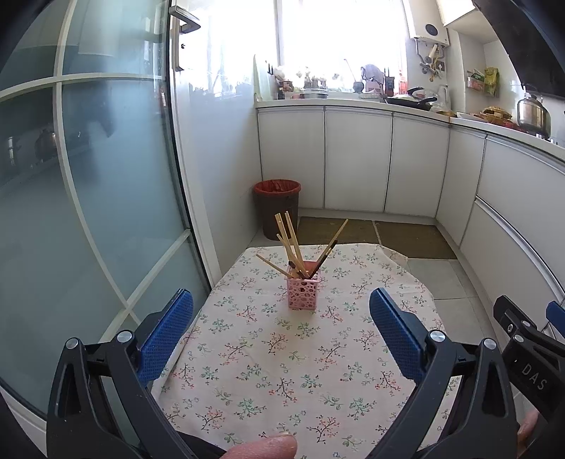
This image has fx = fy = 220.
Could you check which is nearer to the camera, the spot at pixel [240, 226] or the spot at pixel [170, 226]? Answer: The spot at pixel [170, 226]
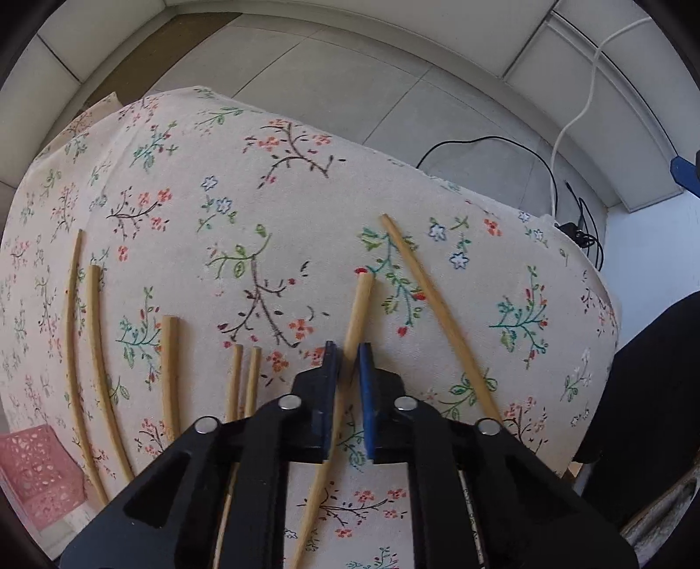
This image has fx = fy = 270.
Could you check which is nearer to the camera, the spot at pixel [542, 159] or the spot at pixel [198, 188]? Answer: The spot at pixel [198, 188]
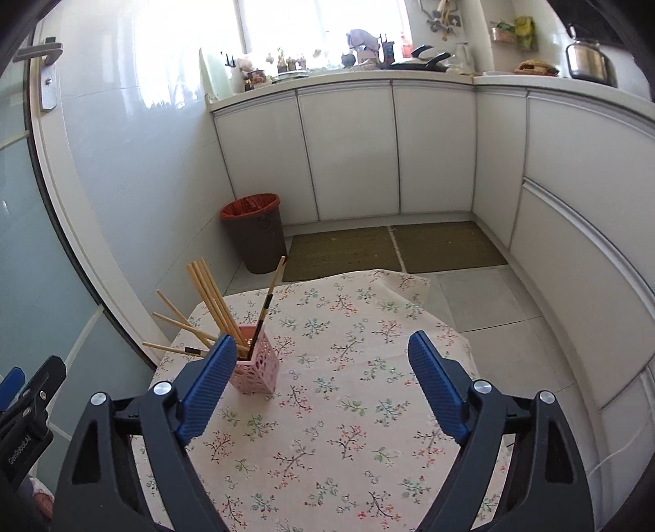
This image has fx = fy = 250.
Could you check which is nearer to the camera, the spot at pixel [372, 367] or the spot at pixel [525, 271]? Answer: The spot at pixel [372, 367]
